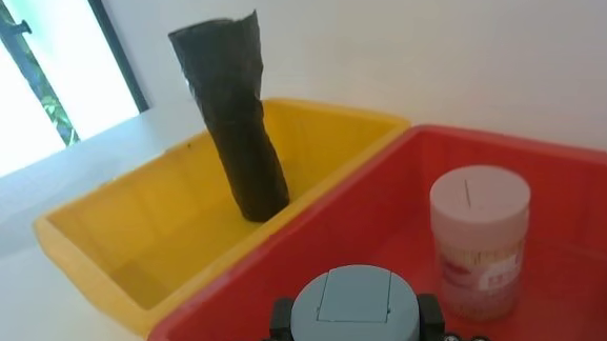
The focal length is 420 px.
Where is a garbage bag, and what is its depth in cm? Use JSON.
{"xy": [218, 54], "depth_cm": 27.9}
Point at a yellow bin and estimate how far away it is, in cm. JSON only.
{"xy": [150, 236], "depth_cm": 36.3}
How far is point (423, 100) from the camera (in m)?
0.400
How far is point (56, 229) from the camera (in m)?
0.280
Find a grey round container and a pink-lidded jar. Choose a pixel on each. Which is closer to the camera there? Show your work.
Grey round container: at (356, 313), depth ≈ 16.2 cm
Pink-lidded jar: at (478, 201), depth ≈ 20.9 cm
Comparison: 16.2 < 20.9
Answer: grey round container
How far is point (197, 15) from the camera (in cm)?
56.1
